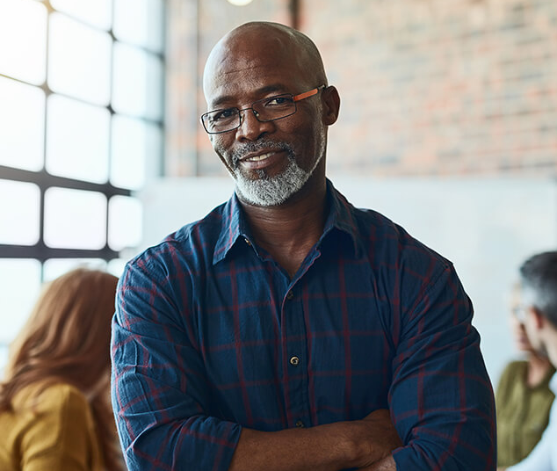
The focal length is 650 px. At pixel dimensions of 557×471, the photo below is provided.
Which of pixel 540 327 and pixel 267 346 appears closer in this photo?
pixel 267 346

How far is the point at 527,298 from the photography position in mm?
2067

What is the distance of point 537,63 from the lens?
4.00m

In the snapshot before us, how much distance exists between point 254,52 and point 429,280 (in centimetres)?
54

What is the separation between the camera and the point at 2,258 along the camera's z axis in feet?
12.3

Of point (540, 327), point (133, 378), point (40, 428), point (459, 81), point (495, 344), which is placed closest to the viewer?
point (133, 378)

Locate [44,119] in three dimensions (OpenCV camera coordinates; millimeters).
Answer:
(-1454, -723, 4014)

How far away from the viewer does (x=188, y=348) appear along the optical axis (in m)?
1.17

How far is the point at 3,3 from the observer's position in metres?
3.75

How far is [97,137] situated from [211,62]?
3434 millimetres

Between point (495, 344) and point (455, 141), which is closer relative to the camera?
point (495, 344)

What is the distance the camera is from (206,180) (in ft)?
12.8

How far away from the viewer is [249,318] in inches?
47.5

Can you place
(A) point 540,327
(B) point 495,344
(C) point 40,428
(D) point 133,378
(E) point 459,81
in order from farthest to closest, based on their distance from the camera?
(E) point 459,81 → (B) point 495,344 → (A) point 540,327 → (C) point 40,428 → (D) point 133,378

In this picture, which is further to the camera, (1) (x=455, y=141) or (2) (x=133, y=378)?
(1) (x=455, y=141)

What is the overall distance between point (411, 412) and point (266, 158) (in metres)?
0.52

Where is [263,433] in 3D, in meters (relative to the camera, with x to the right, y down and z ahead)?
(-0.03, 0.34, 1.12)

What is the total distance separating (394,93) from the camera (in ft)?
14.7

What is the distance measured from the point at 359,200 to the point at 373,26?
5.30 ft

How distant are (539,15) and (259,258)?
137 inches

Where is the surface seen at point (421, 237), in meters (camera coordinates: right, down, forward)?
(0.78, 0.01, 3.54)

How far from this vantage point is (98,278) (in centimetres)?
193

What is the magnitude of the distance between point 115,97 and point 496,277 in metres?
2.90
